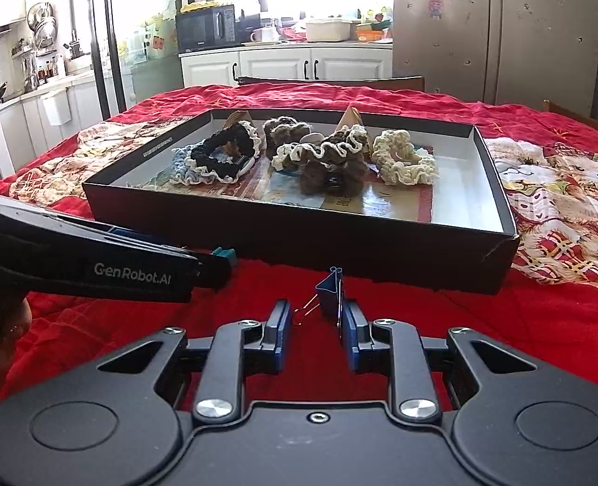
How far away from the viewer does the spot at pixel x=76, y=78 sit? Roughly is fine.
roughly 83 inches

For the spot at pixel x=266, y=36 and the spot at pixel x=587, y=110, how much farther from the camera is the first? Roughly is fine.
roughly 31 inches

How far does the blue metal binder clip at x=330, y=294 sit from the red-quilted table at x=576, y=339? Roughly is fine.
roughly 6 inches

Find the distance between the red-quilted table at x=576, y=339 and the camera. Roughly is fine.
roughly 5 inches

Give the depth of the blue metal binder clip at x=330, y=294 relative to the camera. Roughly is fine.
roughly 6 inches

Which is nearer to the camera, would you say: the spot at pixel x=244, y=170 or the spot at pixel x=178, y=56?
the spot at pixel x=244, y=170

